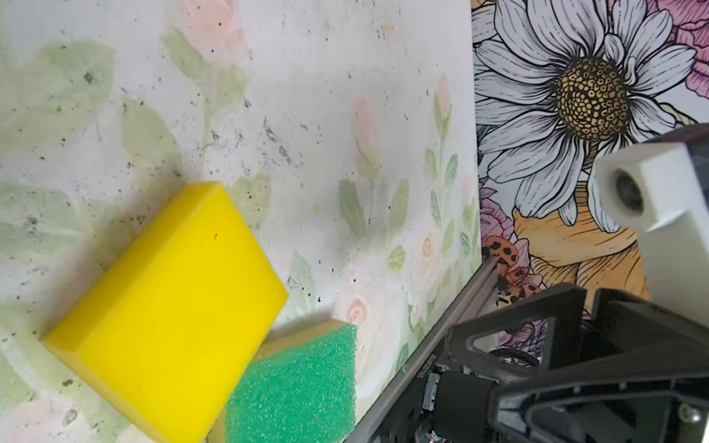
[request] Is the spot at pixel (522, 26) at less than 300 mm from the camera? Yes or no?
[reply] no
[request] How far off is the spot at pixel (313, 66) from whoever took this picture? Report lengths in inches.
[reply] About 11.1 in from the camera.
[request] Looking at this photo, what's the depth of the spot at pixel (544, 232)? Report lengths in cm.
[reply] I'd estimate 67.8 cm.
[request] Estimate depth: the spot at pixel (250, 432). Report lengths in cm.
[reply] Roughly 20.8 cm.
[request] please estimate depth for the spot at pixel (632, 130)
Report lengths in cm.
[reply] 59.8 cm, roughly.
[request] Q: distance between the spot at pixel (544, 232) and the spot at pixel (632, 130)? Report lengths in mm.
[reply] 165 mm
